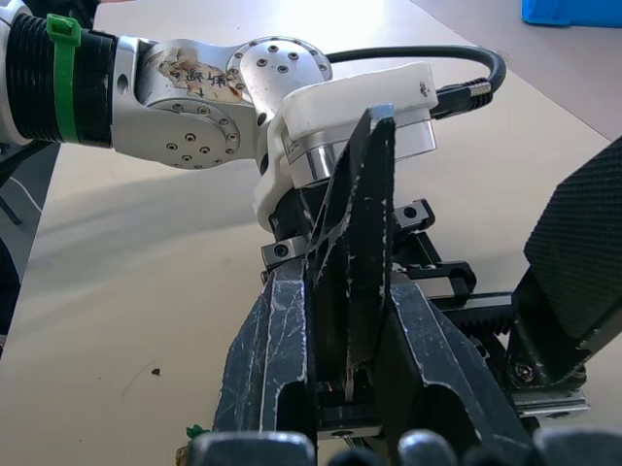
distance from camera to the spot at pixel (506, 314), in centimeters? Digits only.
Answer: 11.4
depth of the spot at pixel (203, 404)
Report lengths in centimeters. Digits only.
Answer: 15.7
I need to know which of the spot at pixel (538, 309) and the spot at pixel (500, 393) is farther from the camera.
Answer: spot at pixel (538, 309)
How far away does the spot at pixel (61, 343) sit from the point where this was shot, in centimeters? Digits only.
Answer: 18.5
